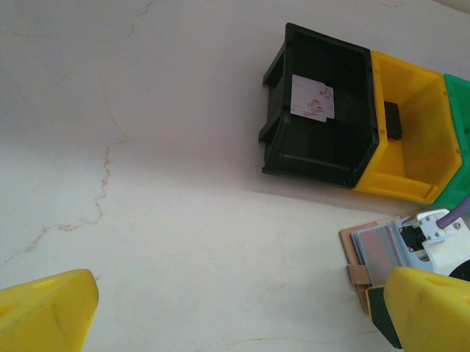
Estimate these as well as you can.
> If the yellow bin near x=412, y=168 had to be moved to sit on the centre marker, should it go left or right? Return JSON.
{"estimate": "left"}
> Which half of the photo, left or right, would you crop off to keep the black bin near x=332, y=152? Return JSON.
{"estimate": "left"}
